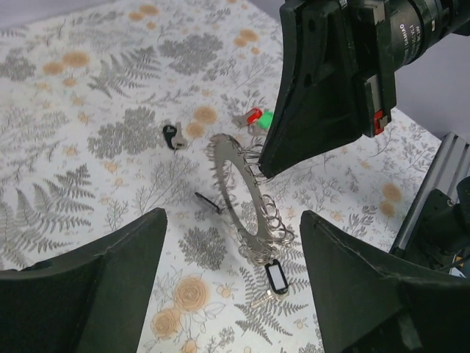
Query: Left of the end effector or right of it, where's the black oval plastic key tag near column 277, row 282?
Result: Right!
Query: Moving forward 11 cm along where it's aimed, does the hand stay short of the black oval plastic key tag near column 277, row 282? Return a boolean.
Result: false
